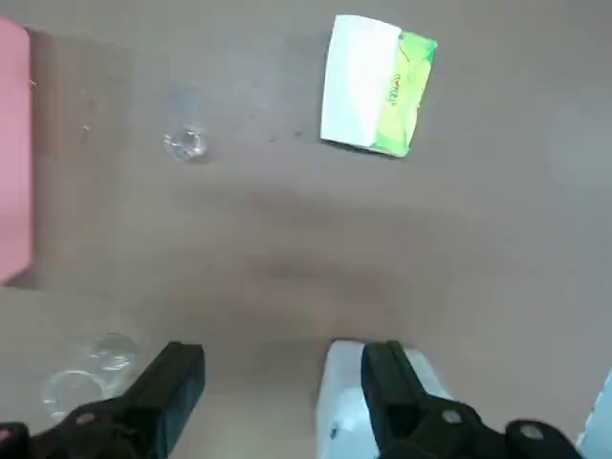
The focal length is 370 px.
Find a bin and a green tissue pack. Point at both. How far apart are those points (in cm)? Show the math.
Bin: at (335, 412), depth ≈ 43.8 cm
Green tissue pack: at (375, 85), depth ≈ 39.6 cm
Gap across the image ≈ 37.5 cm
Depth gap = 43.8 − 39.6 = 4.2 cm
Total distance = √(gap across the image² + depth gap²) = √(37.5² + 4.2²) = 37.7 cm
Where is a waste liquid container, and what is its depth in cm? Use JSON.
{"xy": [11, 154], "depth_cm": 42.0}
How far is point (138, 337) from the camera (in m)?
0.54
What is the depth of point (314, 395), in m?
0.57
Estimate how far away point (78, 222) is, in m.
0.49
